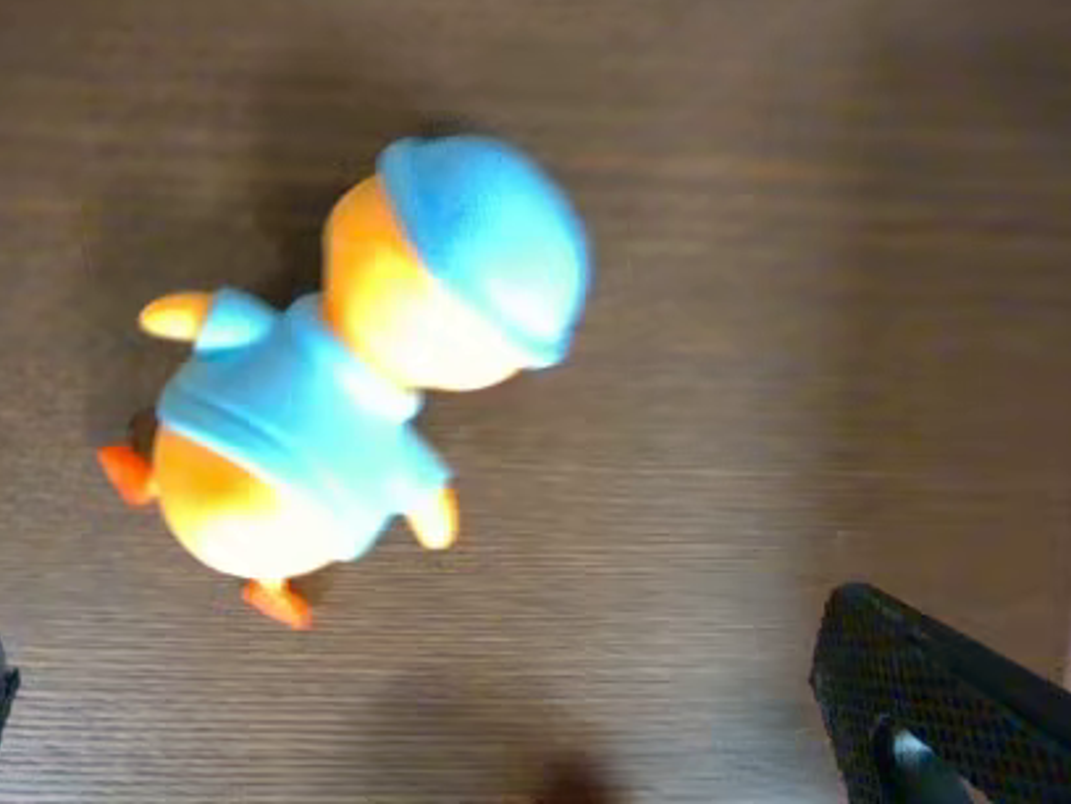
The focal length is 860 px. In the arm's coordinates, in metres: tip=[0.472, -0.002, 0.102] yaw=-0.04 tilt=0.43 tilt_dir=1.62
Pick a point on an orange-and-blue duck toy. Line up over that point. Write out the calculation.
Orange-and-blue duck toy: pixel (292, 463)
Going straight down, the gripper lands at: (432, 477)
Error right in the image ≈ -0.026 m
Error up in the image ≈ 0.007 m
Image right, in the arm's axes = (cos(yaw), sin(yaw)) = (cos(-0.04), sin(-0.04)) = (0.999, -0.040)
Image up, in the arm's axes = (-sin(yaw), cos(yaw)) = (0.040, 0.999)
Move = error right × image right + error up × image up = -0.026 × (0.999, -0.040) + 0.007 × (0.040, 0.999) = (-0.026, 0.008) m
New position = tip + move = (0.472, -0.002) + (-0.026, 0.008) = (0.446, 0.006) m
Distance to move = √((-0.026)² + 0.008²) = 0.027 m
Already lined up (within 0.02 m)? 0.027 ≥ 0.02, so no
